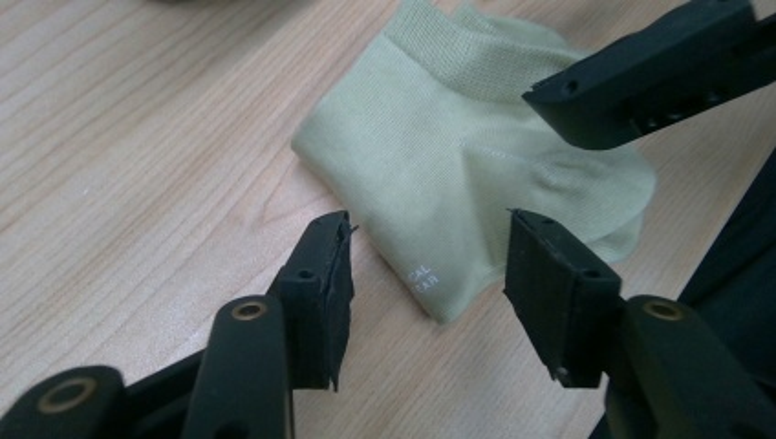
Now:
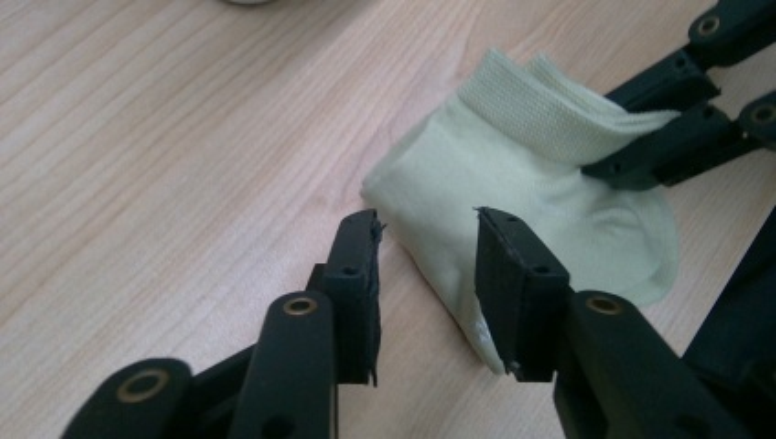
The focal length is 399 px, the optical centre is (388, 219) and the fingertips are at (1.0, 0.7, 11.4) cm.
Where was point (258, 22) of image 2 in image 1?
[180, 20]
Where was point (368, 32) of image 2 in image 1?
[301, 36]
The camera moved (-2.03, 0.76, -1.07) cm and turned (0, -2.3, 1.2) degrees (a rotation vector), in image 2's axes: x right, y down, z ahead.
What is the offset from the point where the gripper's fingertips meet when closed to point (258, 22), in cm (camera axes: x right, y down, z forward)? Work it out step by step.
In image 1: (180, 20)
Lens distortion: small
Without the rotation = (180, 20) rotated by (0, 2.3, -1.2) degrees = (196, 28)
Disparity in x = 196 − 258 = -62 px
Pixels from centre = 196 − 388 = -192 px
Depth = (focal length × move right − pixels from centre × move ahead) / disparity = (399 × (-2.03) − (-192) × (-1.07)) / (-62) = (-809.97 − 205.44) / (-62) = -1015.41 / (-62) = 16.4 cm
Right of the camera = (x − centre x) × depth / focal length = (258 − 388) × 16.4 / 399 = -5.3 cm
Down from the camera = (y − centre y) × depth / focal length = (22 − 219) × 16.4 / 399 = -8.1 cm
From the fingertips = (right, down, depth) − fingertips = (-5.3, -8.1, 16.4) − (1.0, 0.7, 11.4) = (-6.3, -8.8, 5.0) cm
Would the fingertips close on that exact spot? no
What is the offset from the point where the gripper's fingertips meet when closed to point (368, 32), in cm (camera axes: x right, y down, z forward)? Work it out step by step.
In image 1: (301, 36)
Lens distortion: small
Without the rotation = (301, 36) rotated by (0, 2.3, -1.2) degrees = (314, 39)
Disparity in x = 314 − 368 = -54 px
Pixels from centre = 314 − 388 = -74 px
Depth = (focal length × move right − pixels from centre × move ahead) / disparity = (399 × (-2.03) − (-74) × (-1.07)) / (-54) = (-809.97 − 79.18) / (-54) = -889.15 / (-54) = 16.5 cm
Right of the camera = (x − centre x) × depth / focal length = (368 − 388) × 16.5 / 399 = -0.8 cm
Down from the camera = (y − centre y) × depth / focal length = (32 − 219) × 16.5 / 399 = -7.7 cm
From the fingertips = (right, down, depth) − fingertips = (-0.8, -7.7, 16.5) − (1.0, 0.7, 11.4) = (-1.8, -8.4, 5.1) cm
Would the fingertips close on that exact spot? no
